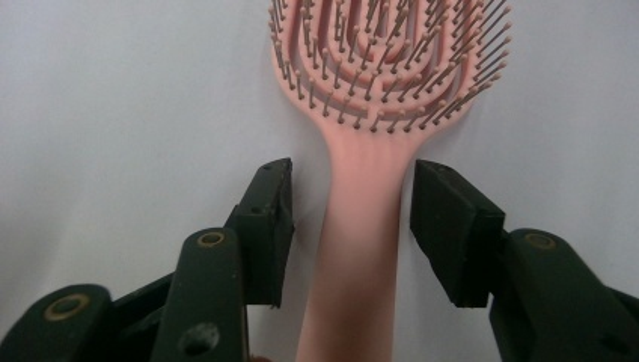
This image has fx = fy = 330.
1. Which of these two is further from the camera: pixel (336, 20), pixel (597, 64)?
Pixel (597, 64)
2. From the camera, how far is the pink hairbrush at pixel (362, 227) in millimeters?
82 mm
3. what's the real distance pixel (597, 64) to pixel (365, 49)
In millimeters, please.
92 mm
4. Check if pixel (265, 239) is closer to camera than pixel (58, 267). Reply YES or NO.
YES
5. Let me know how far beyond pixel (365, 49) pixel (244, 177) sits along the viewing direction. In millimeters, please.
26 mm
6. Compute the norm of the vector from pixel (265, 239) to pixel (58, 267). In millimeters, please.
92 mm
